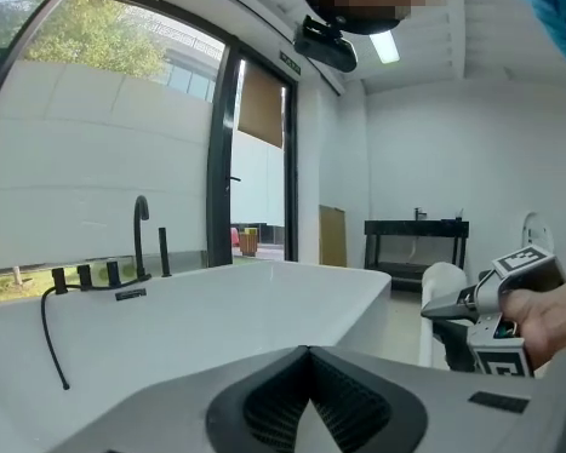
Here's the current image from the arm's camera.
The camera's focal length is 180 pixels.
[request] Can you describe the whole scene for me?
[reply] A white bathtub with black fixtures sits beside a big window and a black-framed glass door, with greenery visible outside. Across the room, a black washstand with a faucet stands against a white wall under a ceiling light. Dark gripper fingers show at the bottom, and on the right a hand holds a similar device with black-and-white square markers.
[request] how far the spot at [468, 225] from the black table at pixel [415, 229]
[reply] Approximately 0.5 meters
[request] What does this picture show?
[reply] It shows a bright white room with a large white bathtub, seen from a gripper camera, with a hand holding another gripper on the right.
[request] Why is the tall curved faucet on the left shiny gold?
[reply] The tall curved faucet on the left is actually black, not gold.
